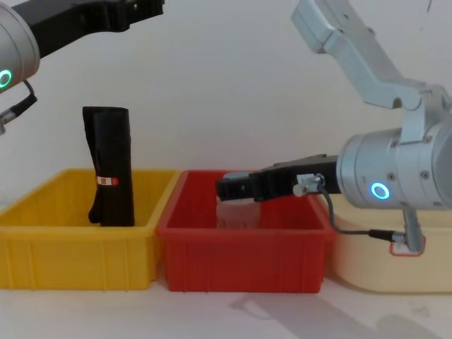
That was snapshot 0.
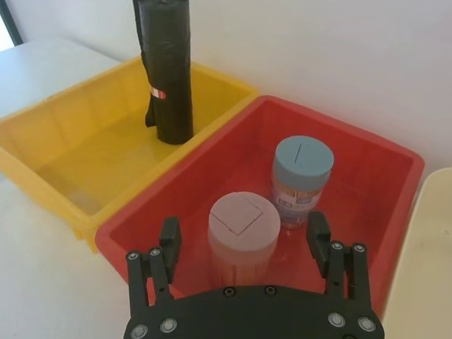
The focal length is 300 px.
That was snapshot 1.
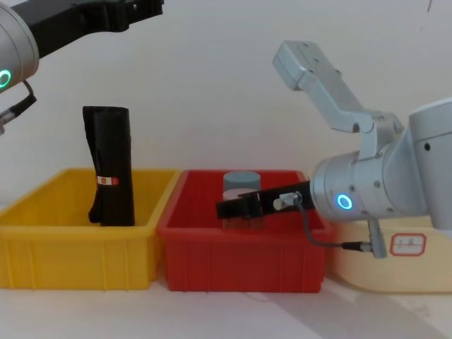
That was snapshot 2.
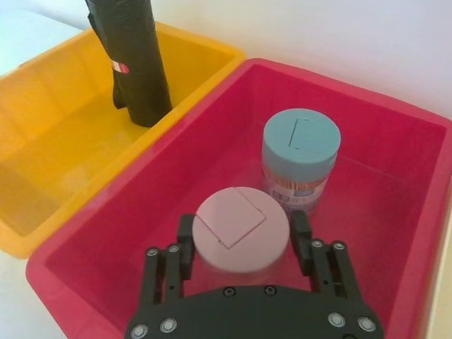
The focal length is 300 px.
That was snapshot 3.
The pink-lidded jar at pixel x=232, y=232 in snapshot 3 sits 15.5 centimetres from the camera.
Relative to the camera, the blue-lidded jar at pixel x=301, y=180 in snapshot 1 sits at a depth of 24.0 centimetres.
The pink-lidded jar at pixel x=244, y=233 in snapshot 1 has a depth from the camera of 19.7 centimetres.
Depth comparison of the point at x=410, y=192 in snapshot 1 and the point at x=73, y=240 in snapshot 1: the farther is the point at x=73, y=240 in snapshot 1.
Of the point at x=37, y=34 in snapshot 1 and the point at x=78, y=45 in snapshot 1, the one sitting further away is the point at x=37, y=34 in snapshot 1.
